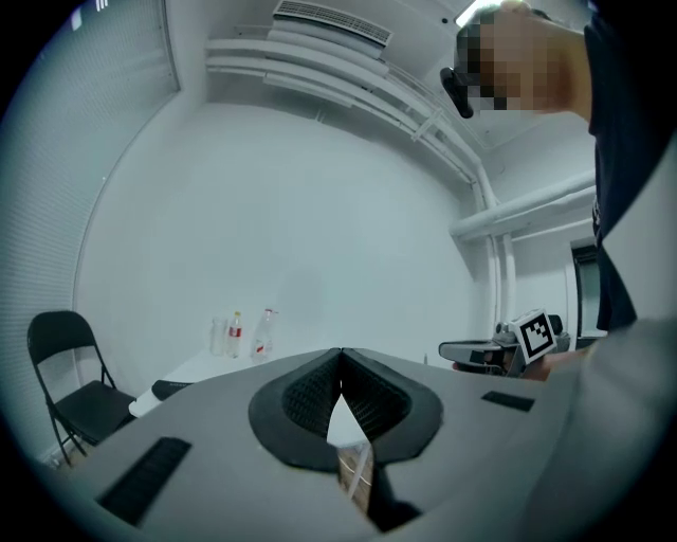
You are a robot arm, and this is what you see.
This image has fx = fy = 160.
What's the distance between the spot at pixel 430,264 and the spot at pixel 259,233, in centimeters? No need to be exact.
About 136 centimetres.

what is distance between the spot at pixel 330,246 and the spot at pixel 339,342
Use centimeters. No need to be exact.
About 60 centimetres.

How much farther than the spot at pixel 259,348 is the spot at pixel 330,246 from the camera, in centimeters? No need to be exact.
About 31 centimetres.

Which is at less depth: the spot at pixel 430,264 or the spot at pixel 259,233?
The spot at pixel 259,233.

